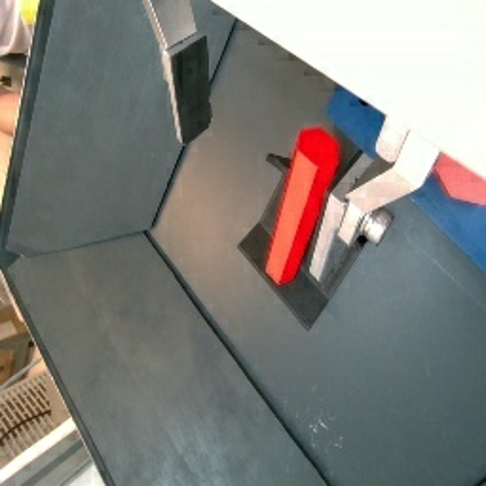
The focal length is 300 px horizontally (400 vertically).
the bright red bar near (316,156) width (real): 3.6 centimetres
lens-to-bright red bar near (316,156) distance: 24.9 centimetres
